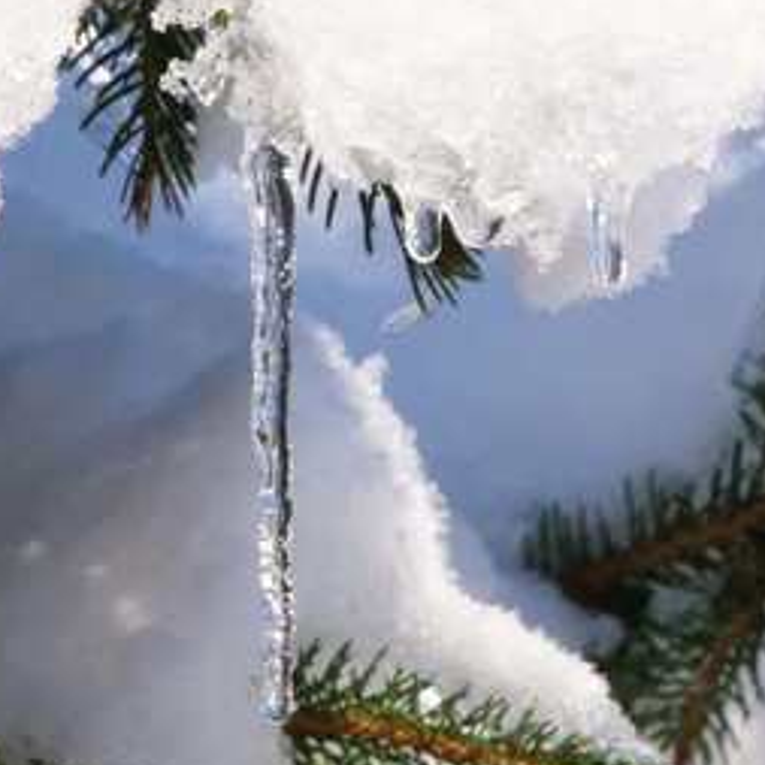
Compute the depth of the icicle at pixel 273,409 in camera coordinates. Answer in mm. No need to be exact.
520 millimetres
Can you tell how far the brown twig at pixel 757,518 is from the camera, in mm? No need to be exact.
636 millimetres
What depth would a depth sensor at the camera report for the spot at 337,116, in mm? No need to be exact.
438 millimetres
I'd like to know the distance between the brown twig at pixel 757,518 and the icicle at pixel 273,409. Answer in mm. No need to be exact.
158 millimetres
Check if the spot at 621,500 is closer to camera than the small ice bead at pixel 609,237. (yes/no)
no
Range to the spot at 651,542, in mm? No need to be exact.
653 millimetres
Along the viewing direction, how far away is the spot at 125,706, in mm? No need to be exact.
549 millimetres
